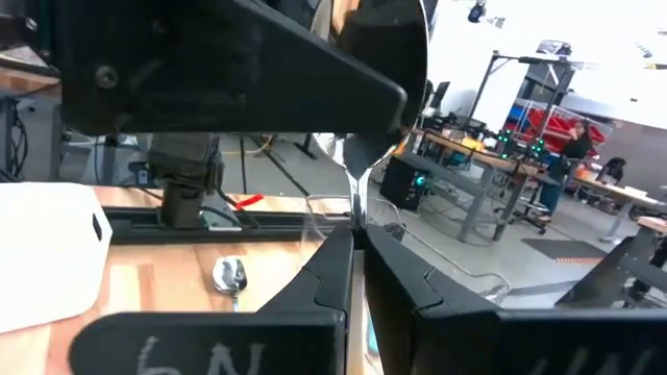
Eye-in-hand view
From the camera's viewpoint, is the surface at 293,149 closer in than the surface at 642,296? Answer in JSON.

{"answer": false}

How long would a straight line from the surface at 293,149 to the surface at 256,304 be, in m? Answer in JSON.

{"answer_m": 4.59}

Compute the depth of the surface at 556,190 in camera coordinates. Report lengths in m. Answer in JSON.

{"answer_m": 4.26}

